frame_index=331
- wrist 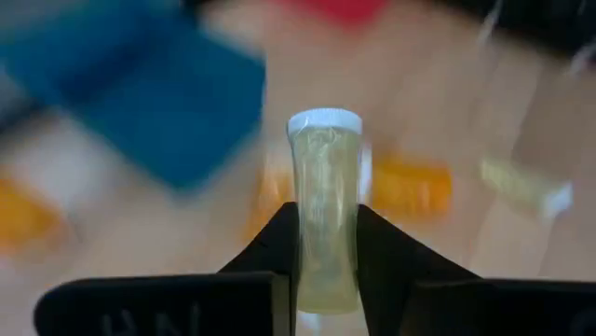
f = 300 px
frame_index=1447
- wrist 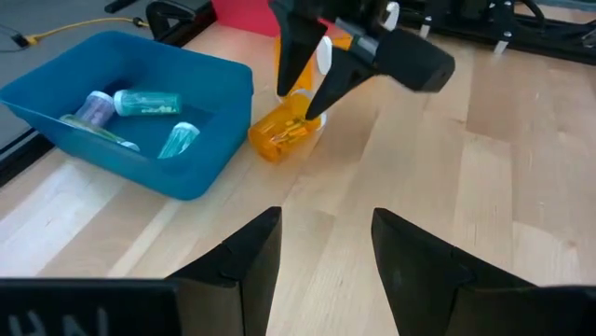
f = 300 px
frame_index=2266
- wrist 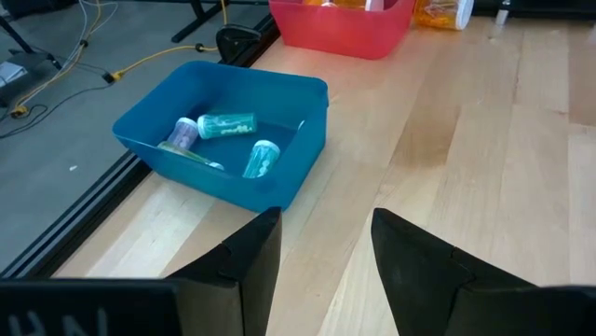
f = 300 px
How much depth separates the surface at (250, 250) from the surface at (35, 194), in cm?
160.6 cm

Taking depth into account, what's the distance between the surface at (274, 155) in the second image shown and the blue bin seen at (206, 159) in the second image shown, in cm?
6.7 cm

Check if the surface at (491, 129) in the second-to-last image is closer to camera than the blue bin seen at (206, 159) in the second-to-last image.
No

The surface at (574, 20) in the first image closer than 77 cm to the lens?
Yes

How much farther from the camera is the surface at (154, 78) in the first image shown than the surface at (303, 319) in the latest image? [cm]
10.6 cm

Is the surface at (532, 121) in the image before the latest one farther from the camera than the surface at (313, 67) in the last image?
No

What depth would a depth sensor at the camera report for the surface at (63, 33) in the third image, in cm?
329.8 cm

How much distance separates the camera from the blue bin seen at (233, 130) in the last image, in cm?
34.0 cm

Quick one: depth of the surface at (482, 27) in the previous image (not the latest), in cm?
42.7 cm

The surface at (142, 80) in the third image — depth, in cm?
231.3 cm

